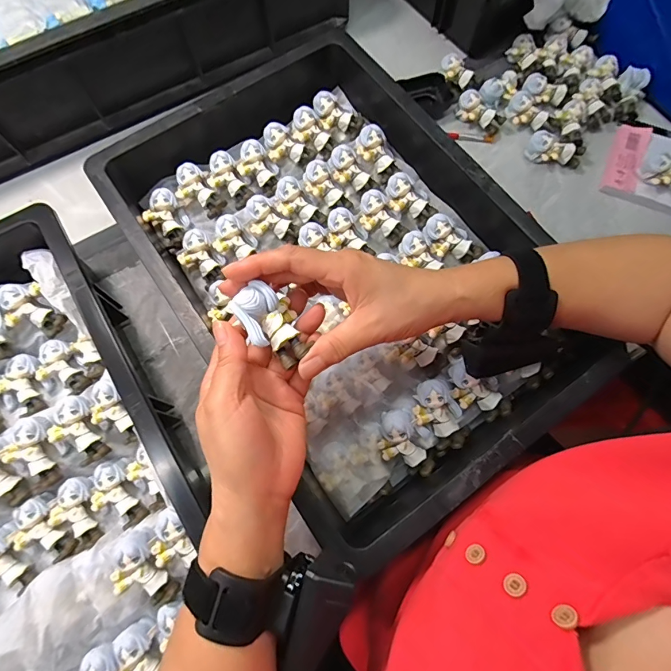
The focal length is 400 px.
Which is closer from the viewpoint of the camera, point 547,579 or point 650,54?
point 547,579

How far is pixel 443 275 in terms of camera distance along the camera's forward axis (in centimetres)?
27.7

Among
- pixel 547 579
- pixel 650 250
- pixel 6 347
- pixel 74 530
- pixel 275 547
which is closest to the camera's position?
pixel 547 579

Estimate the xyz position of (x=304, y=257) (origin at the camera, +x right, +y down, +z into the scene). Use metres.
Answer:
(-0.020, -0.050, 0.252)

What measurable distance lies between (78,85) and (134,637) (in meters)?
0.532

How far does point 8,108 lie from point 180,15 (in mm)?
209

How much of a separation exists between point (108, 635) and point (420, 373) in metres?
0.343

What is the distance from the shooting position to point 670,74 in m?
0.424

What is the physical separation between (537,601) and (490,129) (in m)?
0.476

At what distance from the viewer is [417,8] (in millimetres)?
527

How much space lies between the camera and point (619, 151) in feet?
1.464

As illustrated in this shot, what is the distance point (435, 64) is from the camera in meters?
0.522

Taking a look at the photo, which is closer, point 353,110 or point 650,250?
point 650,250

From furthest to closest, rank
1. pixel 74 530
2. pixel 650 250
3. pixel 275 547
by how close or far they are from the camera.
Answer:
pixel 74 530, pixel 650 250, pixel 275 547

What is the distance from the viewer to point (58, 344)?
15.08 inches

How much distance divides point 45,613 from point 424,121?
0.536m

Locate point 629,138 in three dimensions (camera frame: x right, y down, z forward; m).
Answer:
(0.329, -0.220, 0.445)

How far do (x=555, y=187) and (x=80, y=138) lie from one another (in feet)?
1.857

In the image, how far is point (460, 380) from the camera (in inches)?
14.14

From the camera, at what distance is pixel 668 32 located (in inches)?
16.10

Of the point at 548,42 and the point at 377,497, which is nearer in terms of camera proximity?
the point at 377,497

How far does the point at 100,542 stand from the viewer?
336mm

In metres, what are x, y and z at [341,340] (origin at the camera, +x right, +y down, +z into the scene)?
(0.004, 0.003, 0.257)
